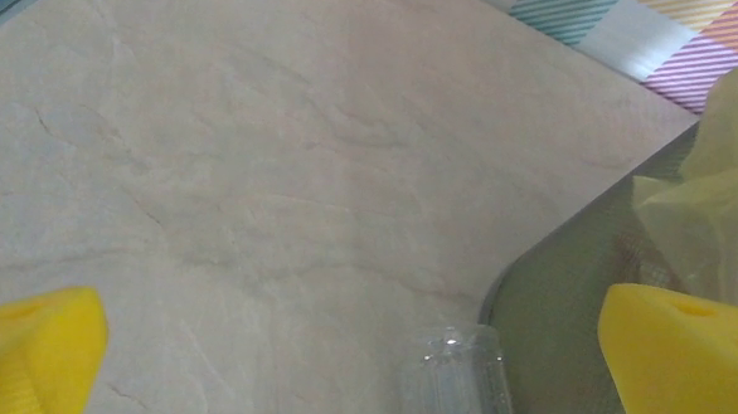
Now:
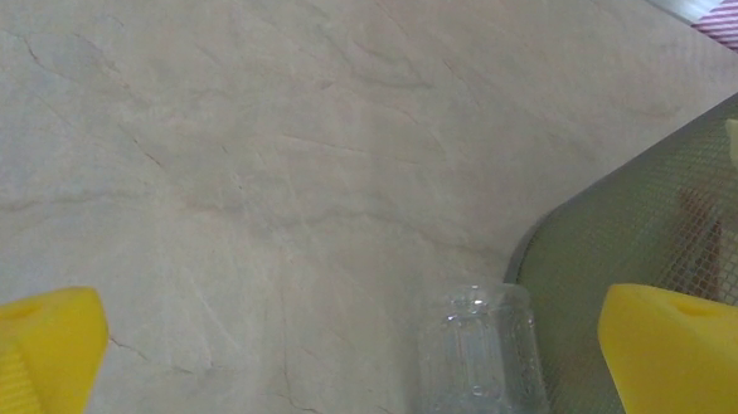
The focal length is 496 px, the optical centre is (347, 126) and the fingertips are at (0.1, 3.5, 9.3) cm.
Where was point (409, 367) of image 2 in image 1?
[392, 406]
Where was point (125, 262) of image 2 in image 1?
[127, 315]
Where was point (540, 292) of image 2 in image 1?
[508, 331]
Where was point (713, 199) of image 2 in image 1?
[636, 241]
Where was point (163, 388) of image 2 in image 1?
out of view
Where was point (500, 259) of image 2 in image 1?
[473, 304]
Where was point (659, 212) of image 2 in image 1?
[599, 254]
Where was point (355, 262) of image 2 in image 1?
[340, 309]
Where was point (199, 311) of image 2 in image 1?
[196, 360]
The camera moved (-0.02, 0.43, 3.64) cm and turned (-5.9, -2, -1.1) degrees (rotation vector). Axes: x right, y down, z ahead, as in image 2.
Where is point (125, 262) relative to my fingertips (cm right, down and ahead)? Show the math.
In image 1: (127, 315)
Lens distortion: small
With the camera's turn undone = (127, 315) rotated by (5.9, 2, 1.1) degrees = (151, 252)
Disparity in x = 151 - 125 = 26 px
Pixels from centre = 151 - 347 = -196 px
Depth = (focal length * move right - pixels from centre * move ahead) / disparity = (496 * (-0.02) - (-196) * 3.64) / 26 = (-9.92 - (-713.44)) / 26 = 703.52 / 26 = 27.1 cm
Right of the camera ≈ -12.2 cm
Down from the camera ≈ 7.5 cm
From the fingertips = (right, down, depth) - fingertips = (-12.2, 7.5, 27.1) - (0.1, 3.5, 9.3) = (-12.3, 4.0, 17.8) cm
Would the fingertips close on that exact spot? no
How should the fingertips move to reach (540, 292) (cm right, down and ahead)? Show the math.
In image 1: (508, 331)
Lens distortion: small, but the point shifts too little to triangulate reliably
Depth by eye ≈ 28.0 cm
Right of the camera ≈ 11.0 cm
Down from the camera ≈ 9.5 cm
From the fingertips = (right, down, depth) - fingertips = (11.0, 9.5, 28.0) - (0.1, 3.5, 9.3) = (10.9, 6.0, 18.7) cm
Would the fingertips close on that exact spot? no
